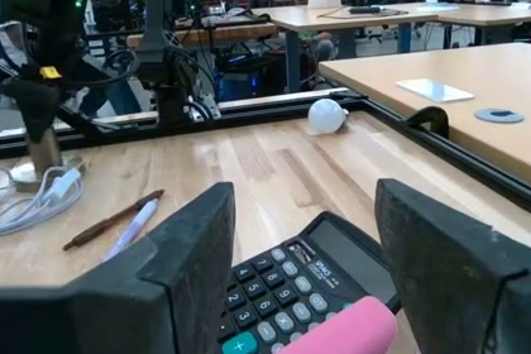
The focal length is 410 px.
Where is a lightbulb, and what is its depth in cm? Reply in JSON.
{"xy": [326, 114], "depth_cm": 68.8}
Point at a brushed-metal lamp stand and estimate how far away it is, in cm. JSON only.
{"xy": [36, 156], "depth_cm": 55.0}
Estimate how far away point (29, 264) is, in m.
0.40
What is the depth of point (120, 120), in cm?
77.5
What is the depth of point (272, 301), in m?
0.31
